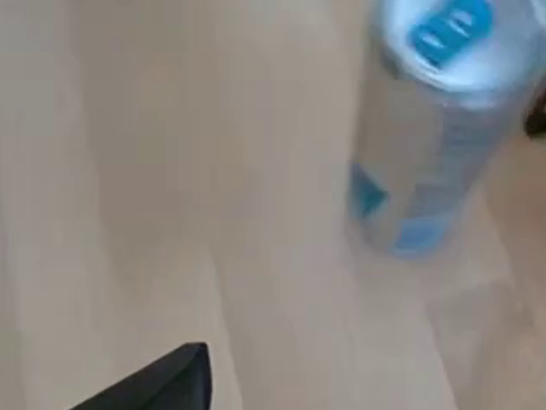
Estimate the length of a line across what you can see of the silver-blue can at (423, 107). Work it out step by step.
Physical span ≈ 5.0 cm
Endpoints: (360, 99), (517, 119)
Span in the image = sqrt((517 - 360)^2 + (119 - 99)^2) = 158 px
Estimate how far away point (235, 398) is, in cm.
25.6
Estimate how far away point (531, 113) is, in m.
0.288
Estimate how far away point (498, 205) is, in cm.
28.5
